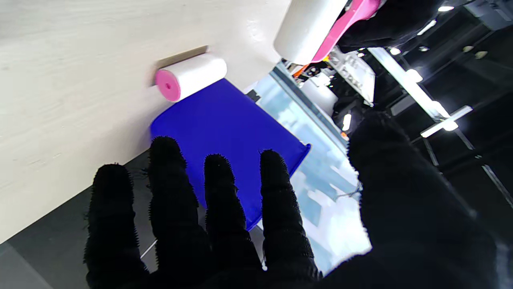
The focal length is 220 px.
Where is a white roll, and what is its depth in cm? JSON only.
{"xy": [182, 78], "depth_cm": 27.3}
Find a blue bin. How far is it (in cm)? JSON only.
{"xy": [216, 123], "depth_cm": 40.8}
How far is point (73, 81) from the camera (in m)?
0.19
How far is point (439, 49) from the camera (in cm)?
327.3
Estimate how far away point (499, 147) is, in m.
2.35
